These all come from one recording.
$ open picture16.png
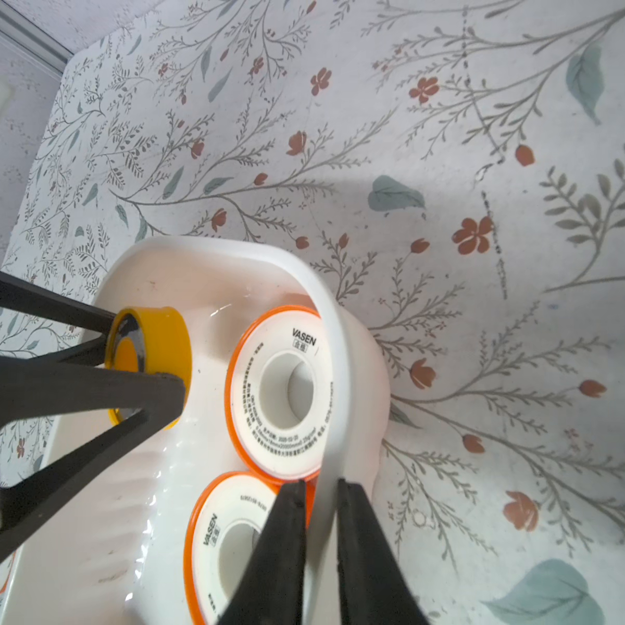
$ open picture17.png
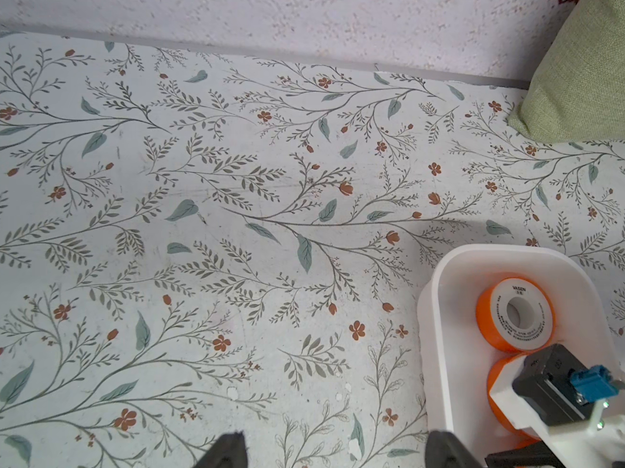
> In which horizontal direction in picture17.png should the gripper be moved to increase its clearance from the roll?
left
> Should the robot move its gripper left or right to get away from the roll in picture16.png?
right
